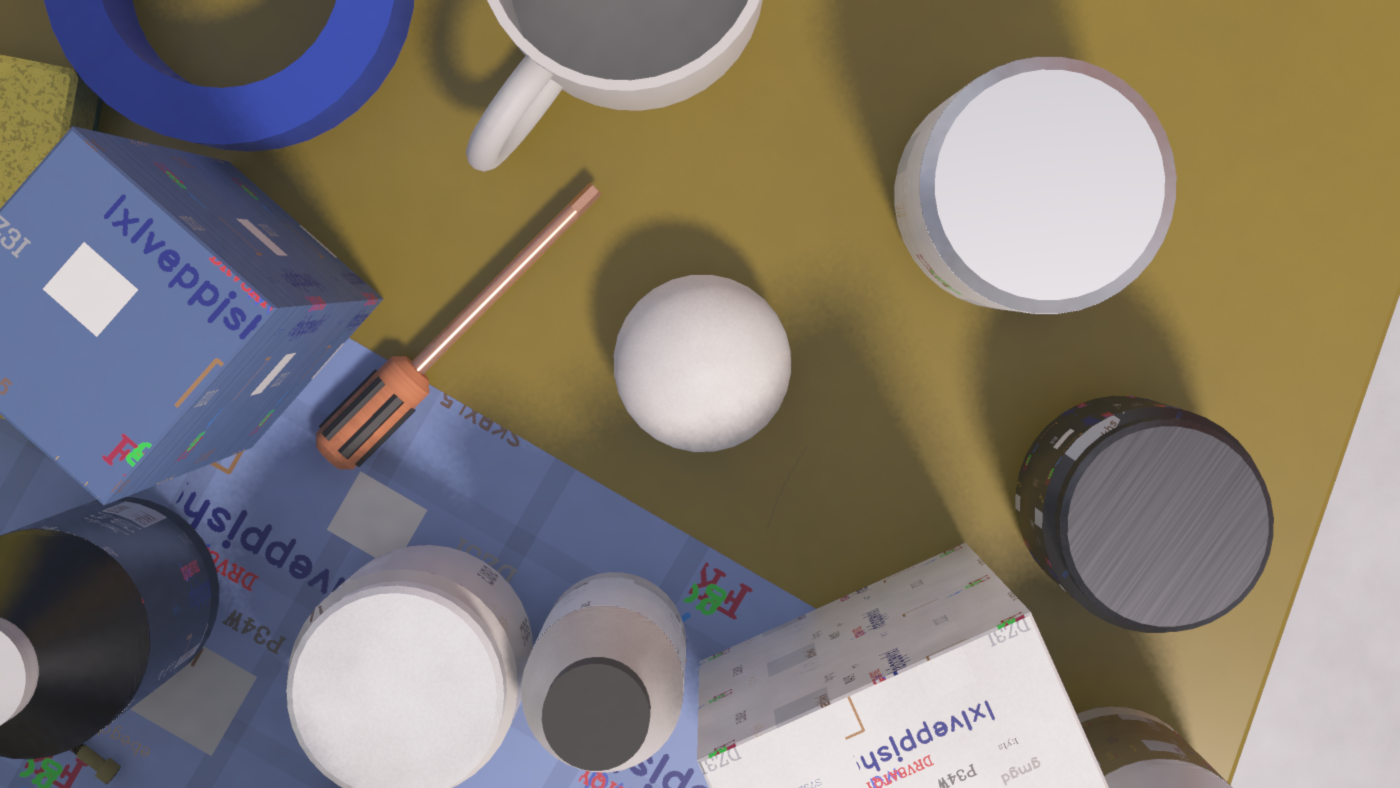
Q: I'm trying to tell which is farther from the camera, the box at (x=158, y=311) or the jar at (x=409, y=671).
A: The jar
Q: I'm trying to tell which is farther from the camera, the bolt at (x=97, y=763) or the can at (x=1037, y=187).
A: The bolt
Q: I'm trying to tell which is farther from the camera, the spot at (x=866, y=588) or the spot at (x=66, y=663).
A: The spot at (x=866, y=588)
